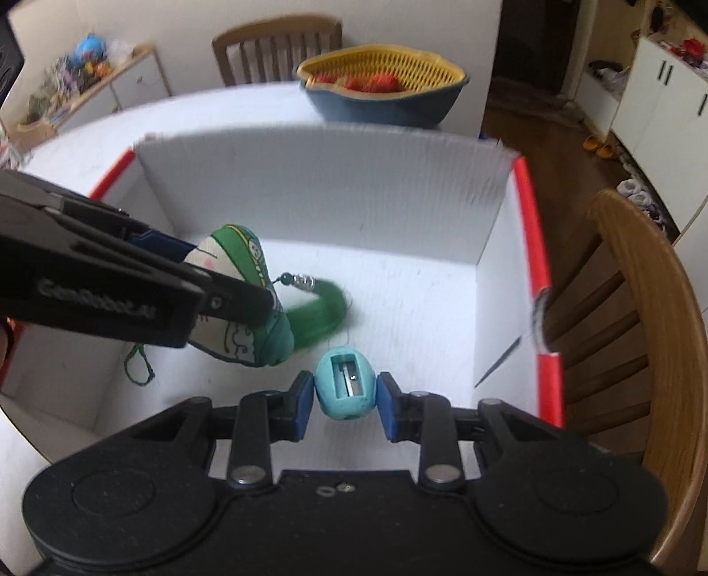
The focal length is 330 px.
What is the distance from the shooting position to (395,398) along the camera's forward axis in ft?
0.338

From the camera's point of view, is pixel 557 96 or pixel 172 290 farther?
pixel 557 96

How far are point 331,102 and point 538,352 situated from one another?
305 millimetres

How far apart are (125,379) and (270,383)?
125mm

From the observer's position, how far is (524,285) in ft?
0.439

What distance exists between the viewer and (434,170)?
0.186 m

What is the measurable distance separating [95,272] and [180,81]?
1.466m

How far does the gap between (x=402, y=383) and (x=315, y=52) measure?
1.142m

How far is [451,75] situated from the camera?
1.025 ft

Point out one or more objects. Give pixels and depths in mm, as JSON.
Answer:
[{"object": "box", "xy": [516, 310], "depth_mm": 141}, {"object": "table", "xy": [258, 106], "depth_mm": 420}, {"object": "teal egg-shaped pencil sharpener", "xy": [345, 383], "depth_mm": 135}, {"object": "tassel", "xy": [319, 310], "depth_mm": 227}]

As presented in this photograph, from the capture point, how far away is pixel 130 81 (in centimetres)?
81.0

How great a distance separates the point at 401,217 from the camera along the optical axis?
0.225 m

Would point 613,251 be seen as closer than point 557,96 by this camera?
Yes

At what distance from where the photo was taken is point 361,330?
0.745 ft

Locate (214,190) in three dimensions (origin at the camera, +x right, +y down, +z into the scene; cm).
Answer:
(-10.4, -8.7, 23.3)

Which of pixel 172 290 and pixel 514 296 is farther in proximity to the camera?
pixel 514 296

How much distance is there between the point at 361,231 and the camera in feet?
0.804

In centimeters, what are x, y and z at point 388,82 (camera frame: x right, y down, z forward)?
(4.9, -26.5, 33.2)
